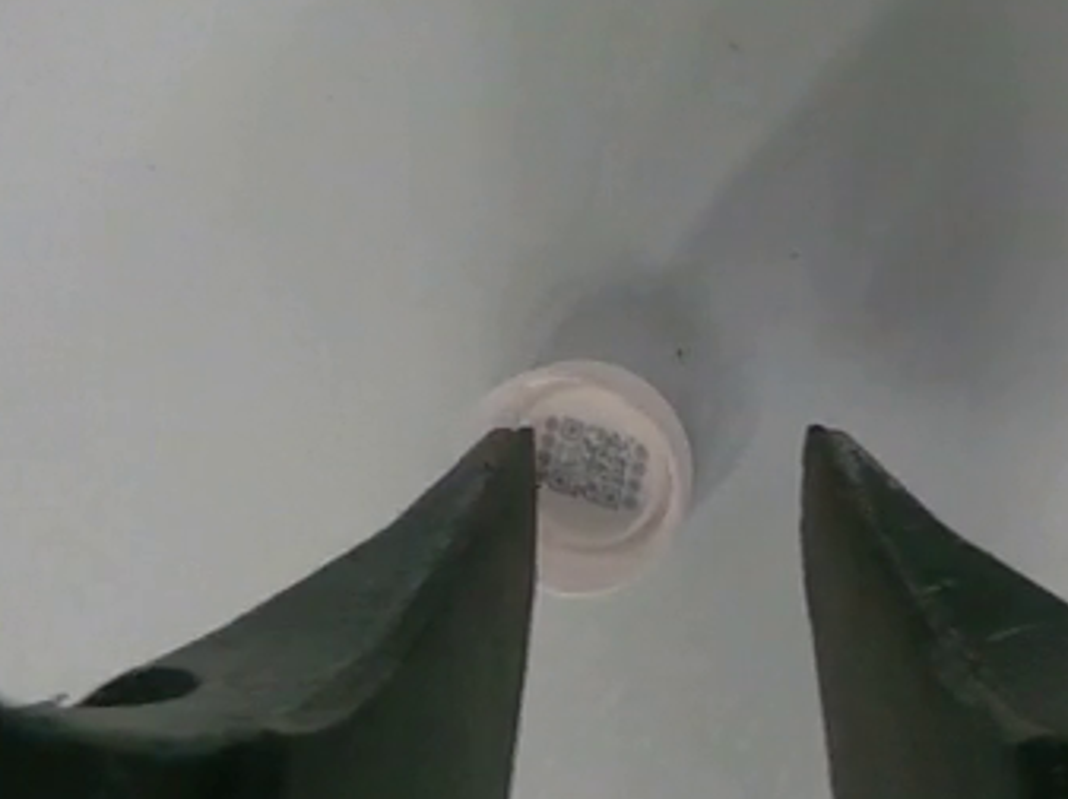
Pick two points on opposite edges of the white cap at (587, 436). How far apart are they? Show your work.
Physical size ≈ 3.1 cm
Edges: (561, 363), (636, 572)
Size in pixels = sqrt((636 - 561)^2 + (572 - 363)^2) = 222 px
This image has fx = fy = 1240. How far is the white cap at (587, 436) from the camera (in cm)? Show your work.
Distance from the camera = focal length * physical size / size in pixels = 1240 * 3.1 / 222 = 17.3 cm
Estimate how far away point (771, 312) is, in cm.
16.4
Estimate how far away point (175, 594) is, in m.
0.192
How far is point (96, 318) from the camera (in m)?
0.189
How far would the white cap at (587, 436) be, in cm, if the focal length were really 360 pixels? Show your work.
Distance from the camera = focal length * physical size / size in pixels = 360 * 3.1 / 222 = 5.0 cm
